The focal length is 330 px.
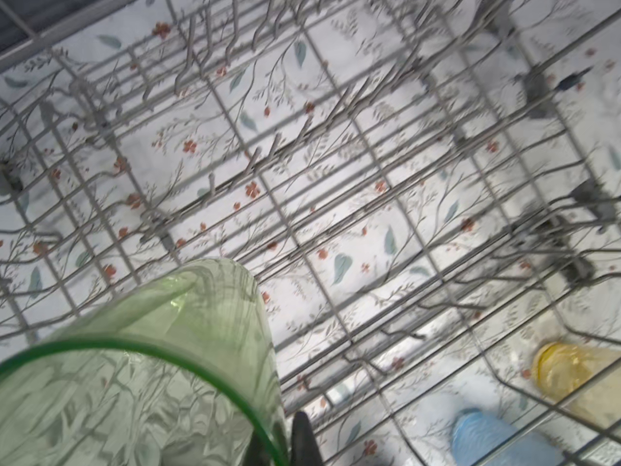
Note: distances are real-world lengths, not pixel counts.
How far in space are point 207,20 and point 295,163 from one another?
17.7 centimetres

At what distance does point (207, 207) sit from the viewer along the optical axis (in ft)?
1.14

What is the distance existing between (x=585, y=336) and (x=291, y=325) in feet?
1.10

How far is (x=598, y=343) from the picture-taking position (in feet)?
1.32

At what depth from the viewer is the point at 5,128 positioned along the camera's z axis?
32.3cm

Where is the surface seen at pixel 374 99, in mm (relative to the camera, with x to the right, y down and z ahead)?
(70, -140, 382)

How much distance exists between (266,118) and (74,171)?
0.698 ft

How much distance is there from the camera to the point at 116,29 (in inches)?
13.73

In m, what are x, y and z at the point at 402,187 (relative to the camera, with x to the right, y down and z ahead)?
(0.101, -0.047, 0.382)

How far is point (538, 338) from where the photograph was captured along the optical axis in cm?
39.4

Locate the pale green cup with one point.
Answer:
[115, 407]

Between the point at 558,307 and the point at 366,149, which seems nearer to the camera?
the point at 366,149

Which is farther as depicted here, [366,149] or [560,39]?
[560,39]

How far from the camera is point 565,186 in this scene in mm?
415

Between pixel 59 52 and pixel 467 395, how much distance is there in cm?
56.8

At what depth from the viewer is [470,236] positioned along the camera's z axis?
0.39 metres

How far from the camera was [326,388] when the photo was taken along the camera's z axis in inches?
13.89
